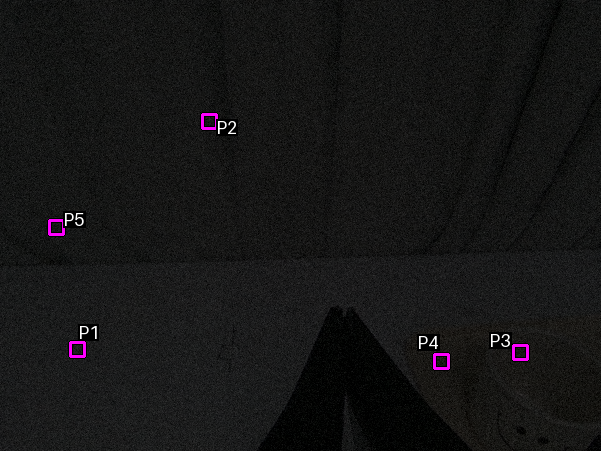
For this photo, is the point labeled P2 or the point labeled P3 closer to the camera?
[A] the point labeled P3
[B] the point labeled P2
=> A
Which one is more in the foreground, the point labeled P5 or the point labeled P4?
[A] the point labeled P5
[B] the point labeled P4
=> B
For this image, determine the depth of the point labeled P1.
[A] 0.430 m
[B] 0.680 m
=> A
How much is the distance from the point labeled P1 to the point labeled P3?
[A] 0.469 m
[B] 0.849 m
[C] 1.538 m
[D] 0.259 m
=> A
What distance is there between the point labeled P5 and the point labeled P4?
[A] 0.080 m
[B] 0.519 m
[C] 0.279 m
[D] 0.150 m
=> B
